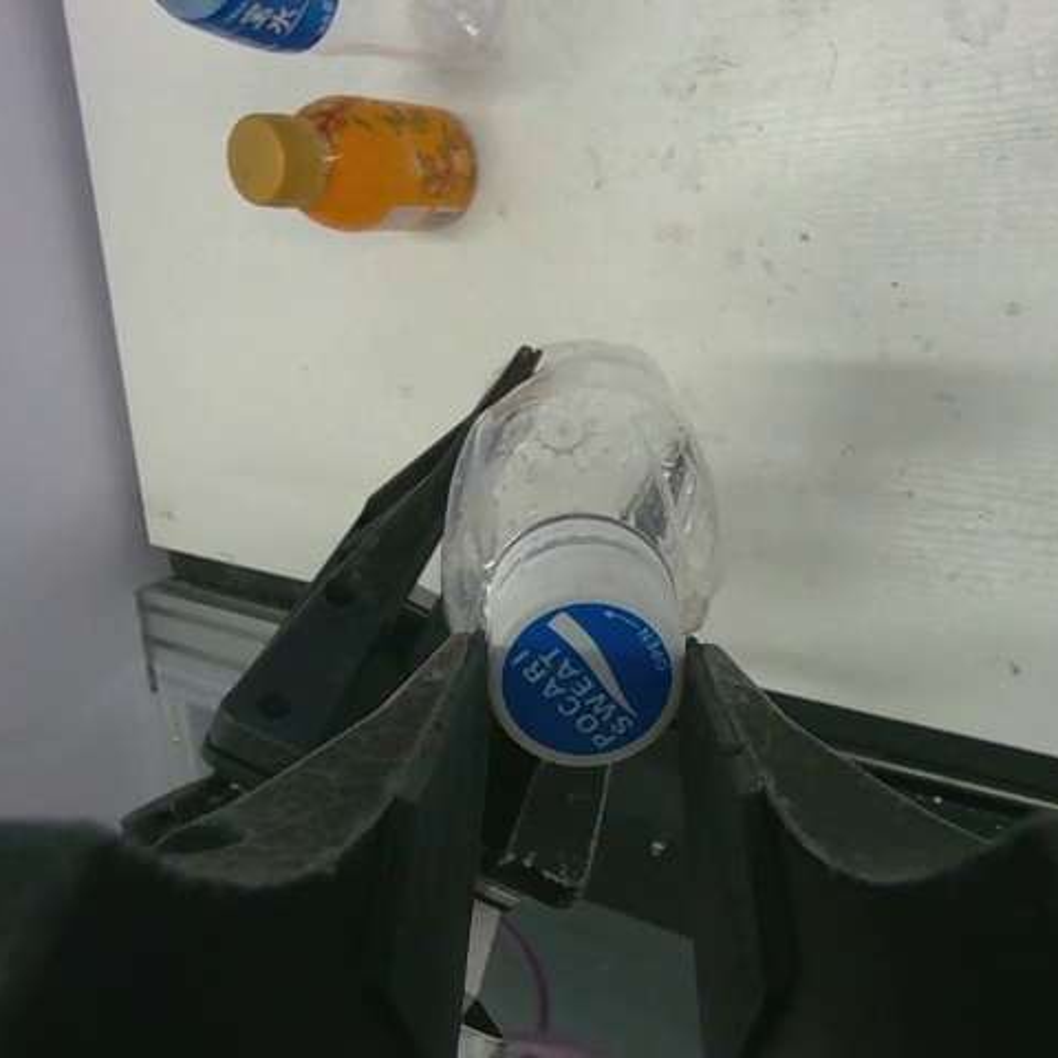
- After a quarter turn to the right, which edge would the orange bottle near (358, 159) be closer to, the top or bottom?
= top
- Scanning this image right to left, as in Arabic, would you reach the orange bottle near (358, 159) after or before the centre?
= after
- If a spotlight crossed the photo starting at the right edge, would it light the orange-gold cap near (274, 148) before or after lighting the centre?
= after
